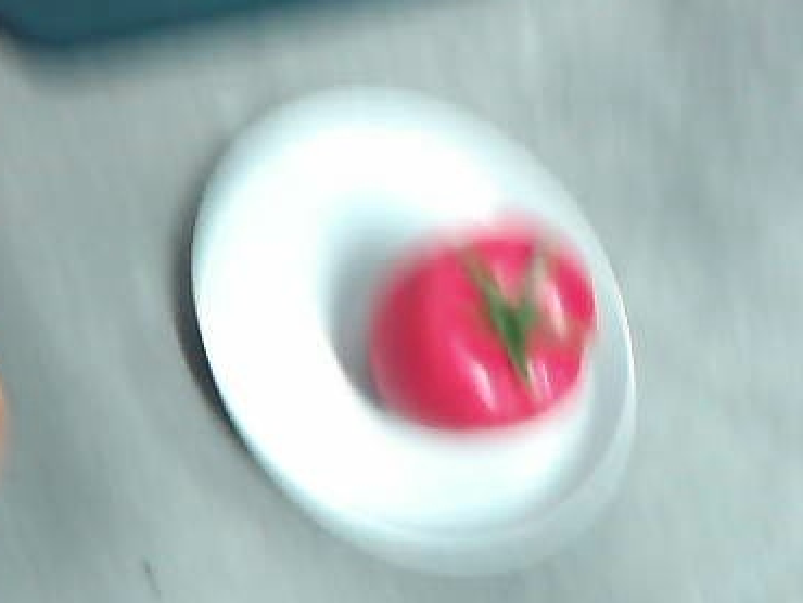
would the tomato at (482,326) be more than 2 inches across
yes

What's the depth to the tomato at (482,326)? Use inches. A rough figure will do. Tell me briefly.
Depth: 13 inches.

